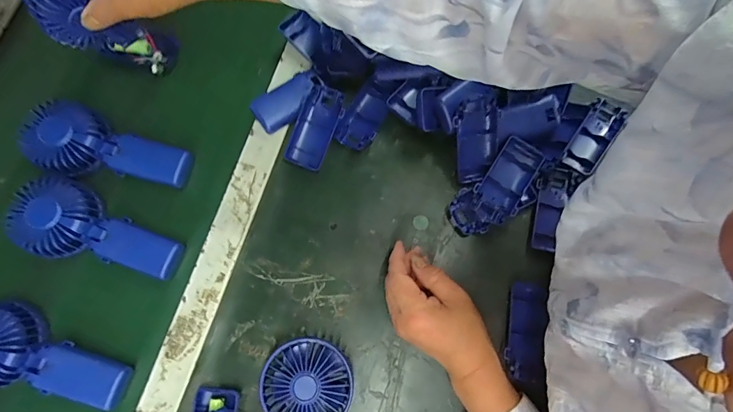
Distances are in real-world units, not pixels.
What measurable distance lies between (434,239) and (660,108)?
0.286 meters

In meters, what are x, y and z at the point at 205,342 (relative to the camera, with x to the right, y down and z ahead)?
(-0.171, 0.145, 0.437)

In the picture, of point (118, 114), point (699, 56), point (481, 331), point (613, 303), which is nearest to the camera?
point (699, 56)

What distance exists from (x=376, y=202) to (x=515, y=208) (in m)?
0.153

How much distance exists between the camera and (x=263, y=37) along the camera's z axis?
0.518 metres

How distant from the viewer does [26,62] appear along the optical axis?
52.1 cm

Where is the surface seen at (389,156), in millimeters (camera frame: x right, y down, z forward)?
(27, -57, 481)

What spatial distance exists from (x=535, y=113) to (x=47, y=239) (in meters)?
0.532

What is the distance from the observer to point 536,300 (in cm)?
43.6

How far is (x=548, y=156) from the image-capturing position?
0.454 meters

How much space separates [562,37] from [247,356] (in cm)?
40.1

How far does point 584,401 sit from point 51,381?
0.484m

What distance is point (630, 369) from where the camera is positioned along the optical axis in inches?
10.42

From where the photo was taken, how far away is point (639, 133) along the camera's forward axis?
212 mm

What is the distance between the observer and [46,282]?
45.8cm

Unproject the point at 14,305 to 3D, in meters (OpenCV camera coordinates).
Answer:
(-0.364, 0.103, 0.427)

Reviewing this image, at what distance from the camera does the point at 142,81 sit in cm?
54.4

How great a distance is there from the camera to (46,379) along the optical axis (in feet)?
1.345

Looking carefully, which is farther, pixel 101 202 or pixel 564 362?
pixel 101 202

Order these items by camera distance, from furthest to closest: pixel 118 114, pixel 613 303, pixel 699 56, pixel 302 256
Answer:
1. pixel 118 114
2. pixel 302 256
3. pixel 613 303
4. pixel 699 56

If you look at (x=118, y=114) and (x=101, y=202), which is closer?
(x=101, y=202)

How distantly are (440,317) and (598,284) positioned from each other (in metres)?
0.134

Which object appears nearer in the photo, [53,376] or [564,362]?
[564,362]
